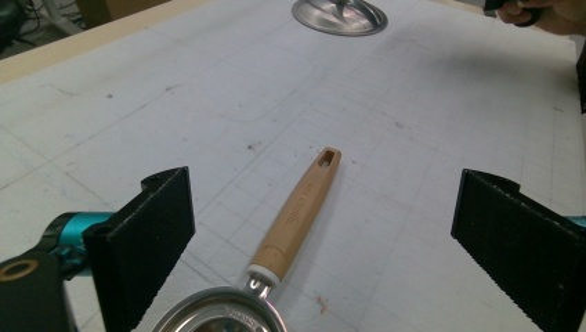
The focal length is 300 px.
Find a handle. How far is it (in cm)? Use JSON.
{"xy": [281, 244], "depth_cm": 17.9}
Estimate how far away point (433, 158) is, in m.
0.268
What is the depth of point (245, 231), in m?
0.205
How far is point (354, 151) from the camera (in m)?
0.266
